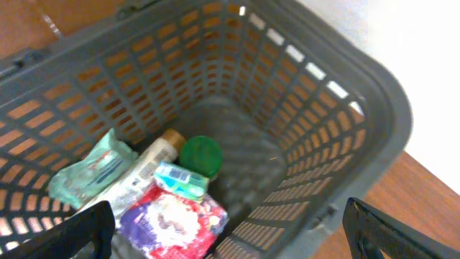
How far do the arm's fingertips sit from the basket at pixel x=232, y=70?
=> ~0.359 m
How far do the fingertips need to slide left or right to match up with the green cap at pixel x=200, y=157?
=> 0.048 m to the left
Suppose you drive the end effector forward by 0.1 m. Would you still come up short of the green cap at pixel x=200, y=157?
=> yes
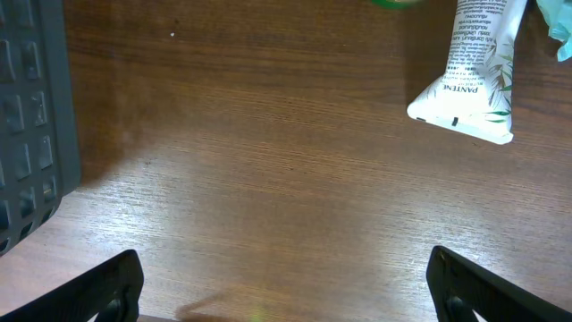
How far do the arm's fingertips sit from the white tube at pixel x=463, y=104?
=> ~0.183 m
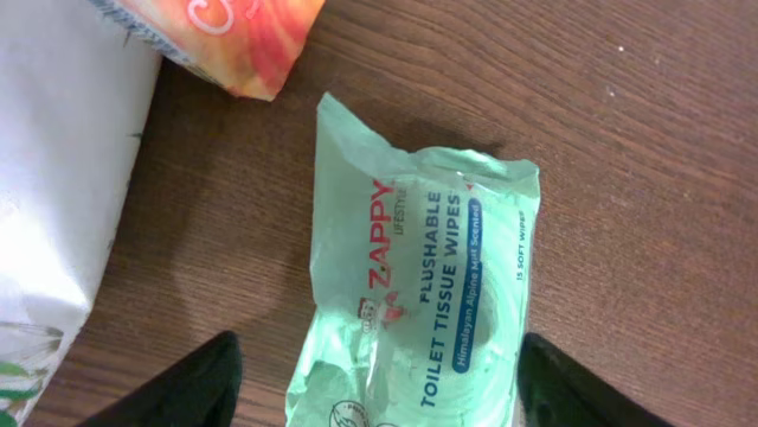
How far do the arm's fingertips sit from the green Kleenex pack at pixel x=424, y=214?
=> ~0.040 m
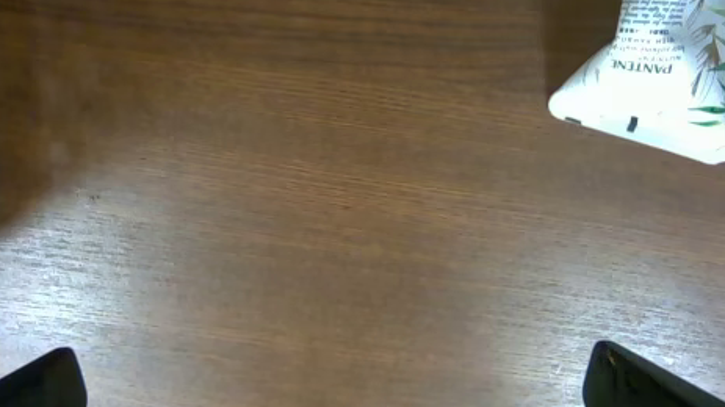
How far do the arm's fingertips sit from the white tube at pixel x=647, y=91?
=> ~0.183 m
